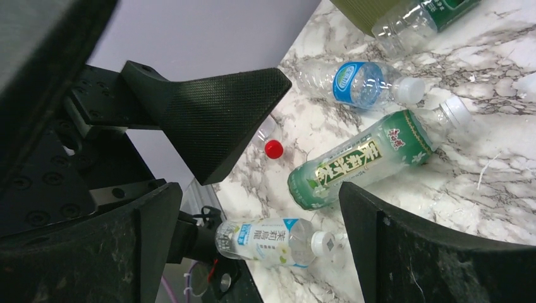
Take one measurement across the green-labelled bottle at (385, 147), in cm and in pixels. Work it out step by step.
True size ≈ 21.4 cm
Endpoints: (289, 190), (467, 111)
Apparent size = √((467 - 289)² + (190 - 111)²) = 195 px
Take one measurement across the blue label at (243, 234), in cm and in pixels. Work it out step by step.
True size ≈ 3.0 cm
Endpoints: (240, 244), (247, 224)
Apparent size = √((247 - 240)² + (244 - 224)²) = 21 px
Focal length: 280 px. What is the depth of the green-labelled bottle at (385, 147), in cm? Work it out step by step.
Distance from the camera = focal length · true size / apparent size = 280 · 21.4 / 195 = 30.7 cm
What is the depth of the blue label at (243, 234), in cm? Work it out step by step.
Distance from the camera = focal length · true size / apparent size = 280 · 3.0 / 21 = 40.0 cm
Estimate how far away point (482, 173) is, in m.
0.264
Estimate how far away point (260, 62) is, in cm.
72.4
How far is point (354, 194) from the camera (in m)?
0.125
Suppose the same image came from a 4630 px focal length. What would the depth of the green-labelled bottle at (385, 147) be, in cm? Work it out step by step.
Distance from the camera = focal length · true size / apparent size = 4630 · 21.4 / 195 = 508.1 cm
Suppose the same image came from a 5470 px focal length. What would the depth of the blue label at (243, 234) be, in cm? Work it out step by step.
Distance from the camera = focal length · true size / apparent size = 5470 · 3.0 / 21 = 781.4 cm
